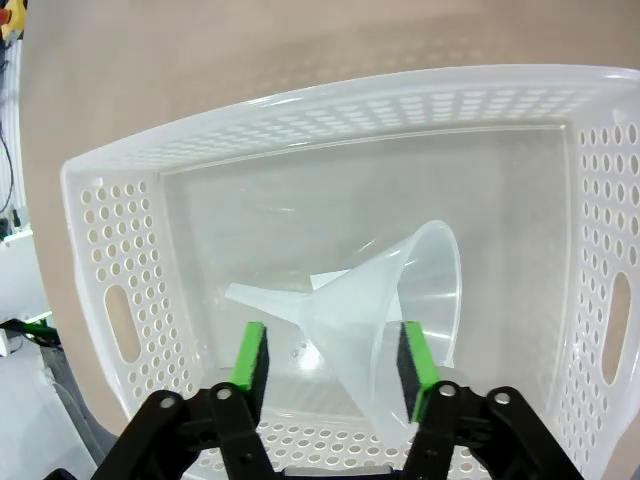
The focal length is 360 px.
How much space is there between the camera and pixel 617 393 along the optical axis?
120mm

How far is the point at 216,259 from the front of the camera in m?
0.24

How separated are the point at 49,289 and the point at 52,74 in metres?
0.23

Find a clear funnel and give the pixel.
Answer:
[403,300]

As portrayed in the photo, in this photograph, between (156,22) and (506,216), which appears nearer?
(506,216)

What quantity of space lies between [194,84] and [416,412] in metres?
0.23

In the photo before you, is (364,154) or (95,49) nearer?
(364,154)

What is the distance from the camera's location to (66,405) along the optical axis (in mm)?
2024

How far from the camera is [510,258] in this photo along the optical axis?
18.8 cm

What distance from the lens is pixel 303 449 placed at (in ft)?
0.73

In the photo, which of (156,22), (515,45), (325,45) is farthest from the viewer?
(156,22)

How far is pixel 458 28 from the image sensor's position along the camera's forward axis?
0.17 m

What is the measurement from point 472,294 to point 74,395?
2672 mm

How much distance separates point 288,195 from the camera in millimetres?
218

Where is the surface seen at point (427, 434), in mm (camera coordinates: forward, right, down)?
(85, 28, 50)

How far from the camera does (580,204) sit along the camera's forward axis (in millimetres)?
165

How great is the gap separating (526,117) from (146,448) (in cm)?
21.2

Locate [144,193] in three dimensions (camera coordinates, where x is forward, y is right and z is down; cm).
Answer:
(22.9, -12.2, -3.7)
